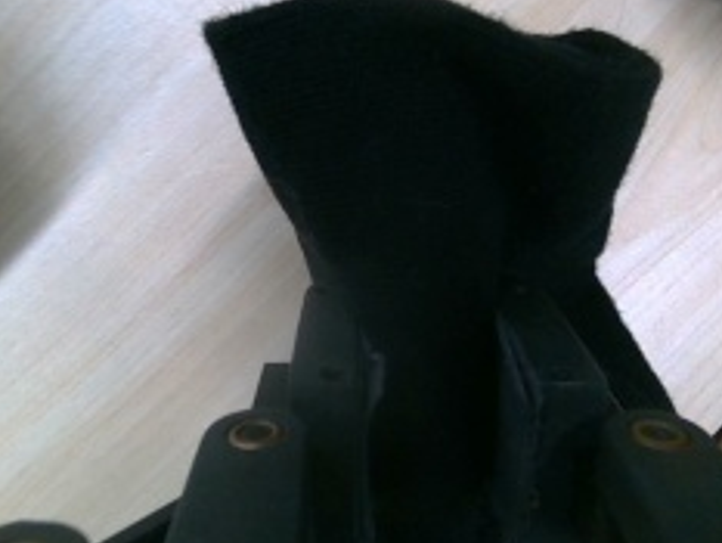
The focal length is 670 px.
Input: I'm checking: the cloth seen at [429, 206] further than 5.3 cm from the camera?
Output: Yep
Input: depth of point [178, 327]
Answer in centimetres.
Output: Roughly 17.1 cm
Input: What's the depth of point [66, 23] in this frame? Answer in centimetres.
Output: Roughly 15.6 cm
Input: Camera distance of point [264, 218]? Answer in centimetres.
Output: Roughly 17.2 cm
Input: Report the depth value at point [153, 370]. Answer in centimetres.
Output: Roughly 17.1 cm
